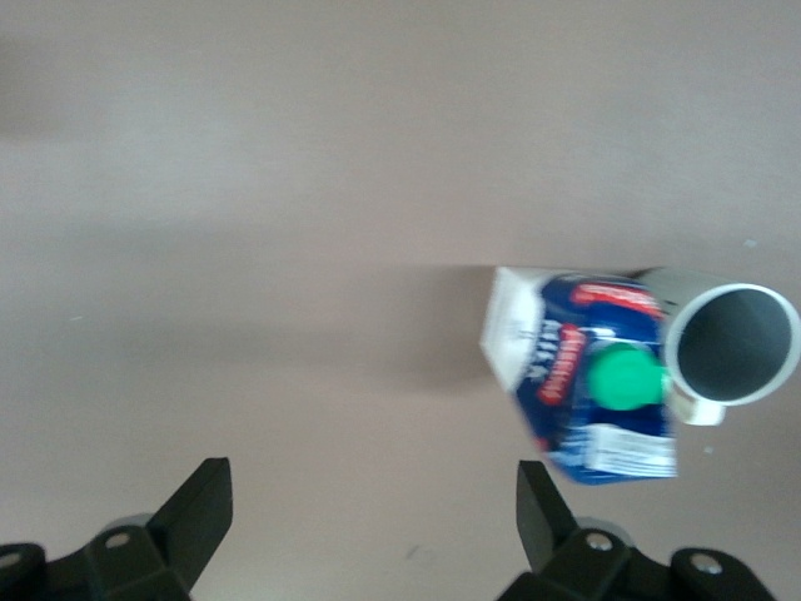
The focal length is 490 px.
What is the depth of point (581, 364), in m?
0.256
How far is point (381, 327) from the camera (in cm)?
42.3
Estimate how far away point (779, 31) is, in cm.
35.8
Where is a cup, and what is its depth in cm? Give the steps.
Pixel: (730, 332)
Opposite edges: (713, 276), (745, 404)
Apparent size = sqrt((745 - 713)^2 + (404 - 276)^2) = 132 px
Real size: about 8.9 cm
Depth = focal length * real size / apparent size = 490 * 8.9 / 132 = 33.0 cm
